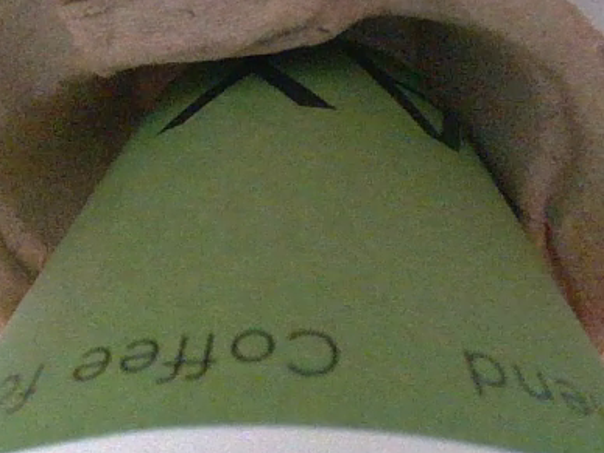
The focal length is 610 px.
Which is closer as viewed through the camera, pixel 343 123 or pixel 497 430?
pixel 497 430

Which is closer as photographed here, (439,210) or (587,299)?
(439,210)

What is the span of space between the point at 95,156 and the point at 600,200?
0.088m

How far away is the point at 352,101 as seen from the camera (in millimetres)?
87

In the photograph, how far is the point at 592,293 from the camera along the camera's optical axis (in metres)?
0.109

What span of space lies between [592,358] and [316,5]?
0.174 feet

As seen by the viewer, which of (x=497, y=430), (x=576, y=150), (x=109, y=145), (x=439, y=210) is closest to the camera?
(x=497, y=430)

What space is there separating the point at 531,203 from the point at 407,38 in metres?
0.036

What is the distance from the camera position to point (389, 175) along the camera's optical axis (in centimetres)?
7.4

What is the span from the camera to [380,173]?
7.4 centimetres

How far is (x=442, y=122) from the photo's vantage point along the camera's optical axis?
93 millimetres

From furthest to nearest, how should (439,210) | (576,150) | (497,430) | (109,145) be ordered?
(109,145), (576,150), (439,210), (497,430)

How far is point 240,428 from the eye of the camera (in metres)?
0.047

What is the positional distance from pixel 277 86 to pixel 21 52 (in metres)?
0.039

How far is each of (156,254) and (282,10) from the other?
3.7cm

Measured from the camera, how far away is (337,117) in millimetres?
82

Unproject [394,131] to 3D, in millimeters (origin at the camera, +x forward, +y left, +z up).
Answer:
(83, -13, 13)

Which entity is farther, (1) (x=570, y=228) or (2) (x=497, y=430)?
(1) (x=570, y=228)

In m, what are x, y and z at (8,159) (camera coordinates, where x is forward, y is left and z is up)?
(0.100, 0.049, 0.011)

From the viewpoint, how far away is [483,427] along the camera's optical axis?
0.051 meters

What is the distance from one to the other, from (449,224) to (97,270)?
0.129 ft

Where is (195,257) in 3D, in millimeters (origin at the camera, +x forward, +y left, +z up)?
(62, 11, -3)

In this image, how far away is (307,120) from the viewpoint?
0.264 ft
